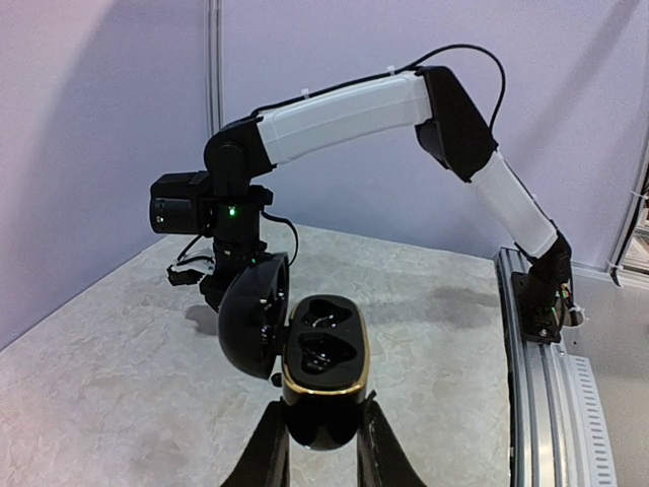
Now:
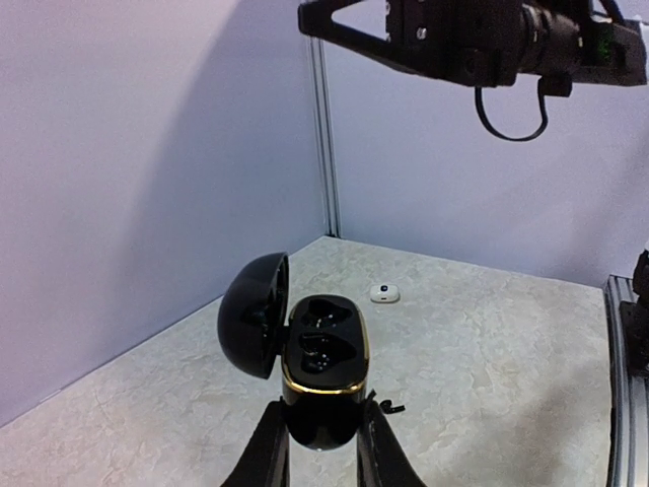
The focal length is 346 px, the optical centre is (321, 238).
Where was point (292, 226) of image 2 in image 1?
hidden
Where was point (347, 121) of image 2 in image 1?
[238, 92]
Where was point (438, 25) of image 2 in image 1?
moved
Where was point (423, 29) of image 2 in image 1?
moved
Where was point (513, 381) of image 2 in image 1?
[406, 350]
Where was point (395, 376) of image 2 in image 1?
hidden
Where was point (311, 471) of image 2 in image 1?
[209, 450]
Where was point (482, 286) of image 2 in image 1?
[371, 257]
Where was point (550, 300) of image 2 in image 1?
[440, 271]
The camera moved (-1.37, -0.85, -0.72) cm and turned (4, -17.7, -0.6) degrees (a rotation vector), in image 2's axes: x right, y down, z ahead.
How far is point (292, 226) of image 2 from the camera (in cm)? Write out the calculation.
In image 1: hidden, so can't triangulate
Depth ≈ 85.9 cm
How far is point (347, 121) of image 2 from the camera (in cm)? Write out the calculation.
In image 1: (238, 92)
Lens distortion: too large to triangulate
Depth ≈ 84.4 cm
